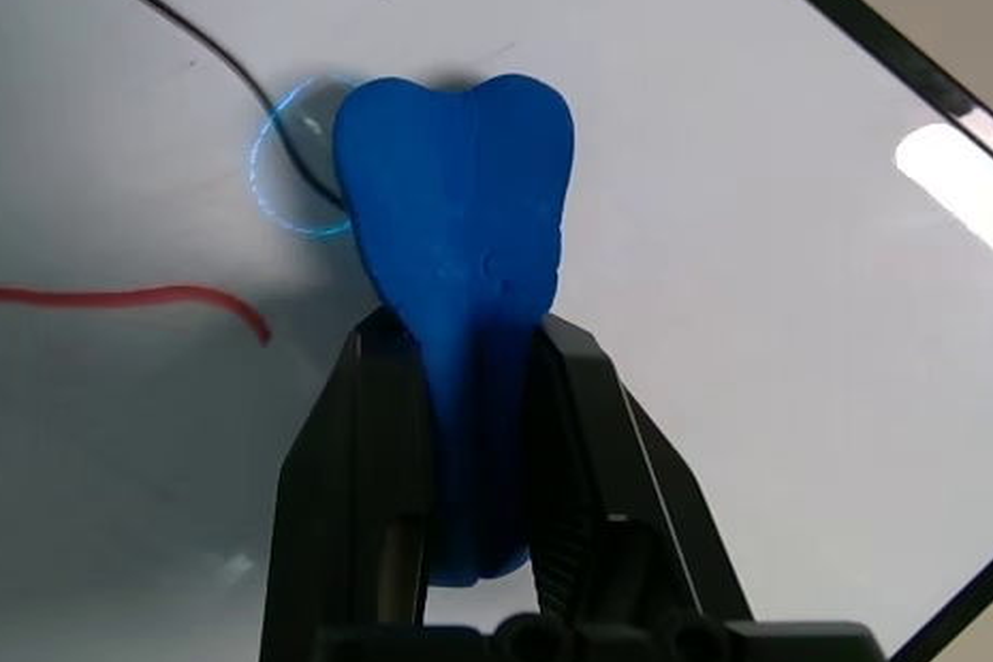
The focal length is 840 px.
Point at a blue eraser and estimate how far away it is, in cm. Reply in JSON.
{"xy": [451, 174], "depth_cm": 11.6}
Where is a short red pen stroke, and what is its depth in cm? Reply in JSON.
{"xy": [180, 291], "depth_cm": 15.1}
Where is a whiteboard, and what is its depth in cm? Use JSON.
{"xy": [28, 494], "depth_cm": 15.5}
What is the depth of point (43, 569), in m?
0.157
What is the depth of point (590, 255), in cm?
15.1
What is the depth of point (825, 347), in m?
0.155
